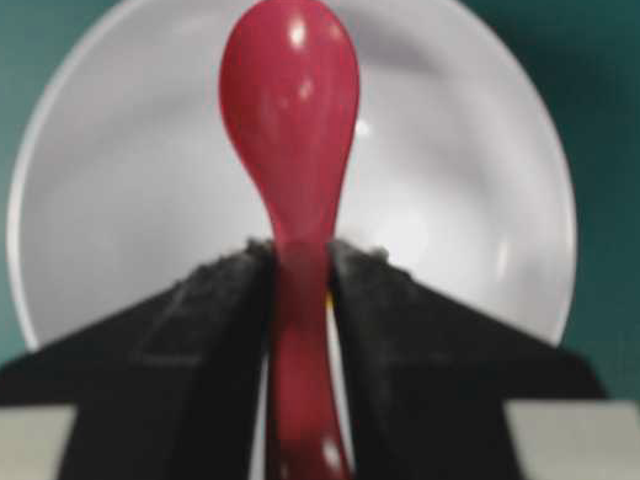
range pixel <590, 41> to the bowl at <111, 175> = 17.0 cm.
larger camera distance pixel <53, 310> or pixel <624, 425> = Pixel <53, 310>.
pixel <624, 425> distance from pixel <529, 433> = 0.9 cm.
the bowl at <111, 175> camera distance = 26.7 cm.
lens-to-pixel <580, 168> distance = 27.6 cm.
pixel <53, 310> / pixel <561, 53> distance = 18.9 cm.
